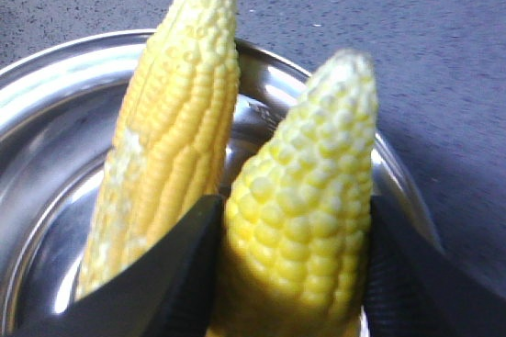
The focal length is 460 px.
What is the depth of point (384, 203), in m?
0.113
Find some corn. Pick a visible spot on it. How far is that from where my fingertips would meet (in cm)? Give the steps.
Where the fingertips would meet: pixel (294, 229), depth ≈ 12.0 cm
Corn: pixel (292, 263), depth ≈ 10.2 cm
Forward = object depth − fingertip depth = 10.2 − 12.0 = -1.8 cm
Right of the fingertips ≈ 0.0 cm
Down from the fingertips ≈ 0.3 cm
Distance = √(forward² + right² + down²) = √((-1.8)² + 0.0² + 0.3²) = 1.8 cm
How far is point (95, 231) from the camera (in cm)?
18.4
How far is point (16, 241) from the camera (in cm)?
22.2
